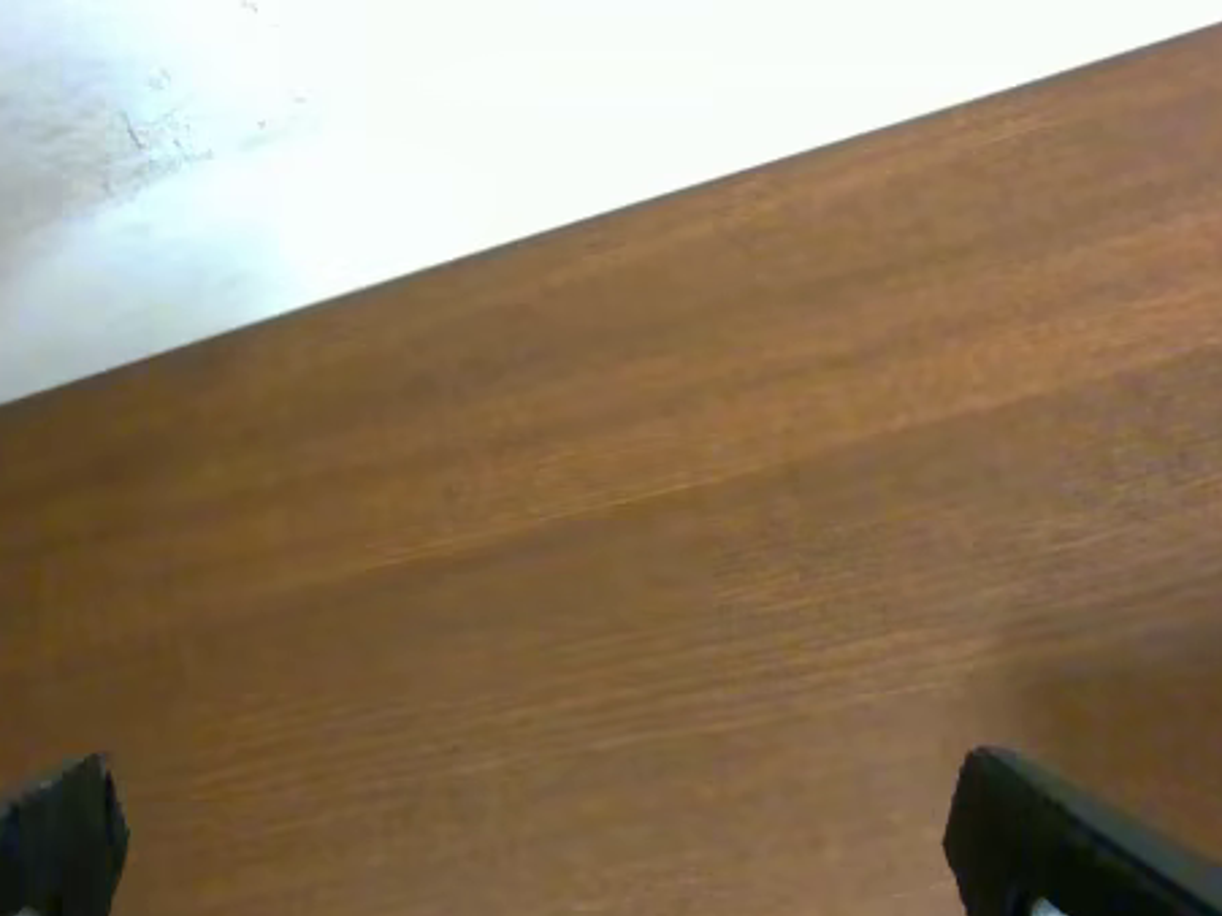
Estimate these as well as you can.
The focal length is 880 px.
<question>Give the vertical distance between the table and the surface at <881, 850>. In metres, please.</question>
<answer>About 0.000 metres</answer>
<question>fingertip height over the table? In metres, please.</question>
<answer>About 0.287 metres</answer>
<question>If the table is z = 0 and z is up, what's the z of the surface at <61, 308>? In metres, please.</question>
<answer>About 0.057 metres</answer>
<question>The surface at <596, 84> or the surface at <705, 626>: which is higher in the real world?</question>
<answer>The surface at <596, 84></answer>
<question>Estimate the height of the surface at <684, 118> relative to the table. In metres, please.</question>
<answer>About 0.049 metres</answer>
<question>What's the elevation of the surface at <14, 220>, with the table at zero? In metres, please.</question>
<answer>About 0.118 metres</answer>
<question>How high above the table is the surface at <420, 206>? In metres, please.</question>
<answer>About 0.046 metres</answer>
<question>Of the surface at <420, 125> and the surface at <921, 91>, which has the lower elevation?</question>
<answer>The surface at <921, 91></answer>
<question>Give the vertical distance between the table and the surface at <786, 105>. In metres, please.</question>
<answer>About 0.037 metres</answer>
